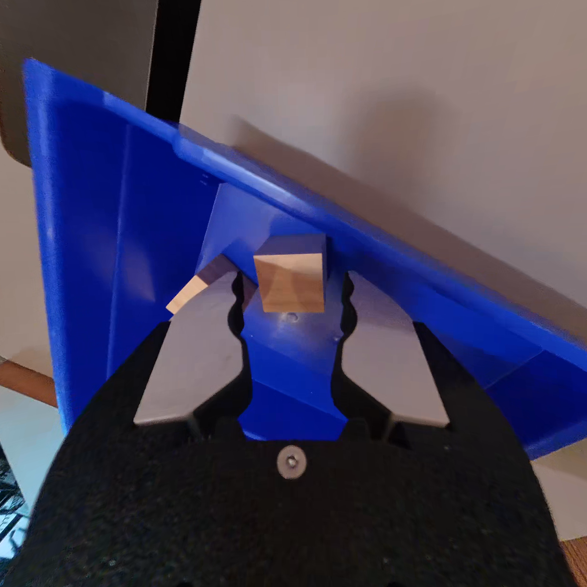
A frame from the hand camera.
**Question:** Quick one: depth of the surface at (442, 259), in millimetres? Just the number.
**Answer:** 164

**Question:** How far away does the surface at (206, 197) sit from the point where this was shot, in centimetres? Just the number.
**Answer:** 15.4

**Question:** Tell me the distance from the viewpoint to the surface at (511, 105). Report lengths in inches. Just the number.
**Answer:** 4.8

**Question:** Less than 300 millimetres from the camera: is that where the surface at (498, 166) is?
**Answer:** yes

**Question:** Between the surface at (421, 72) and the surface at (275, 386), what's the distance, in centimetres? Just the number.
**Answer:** 25.5

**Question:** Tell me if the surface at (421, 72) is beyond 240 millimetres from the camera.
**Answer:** no

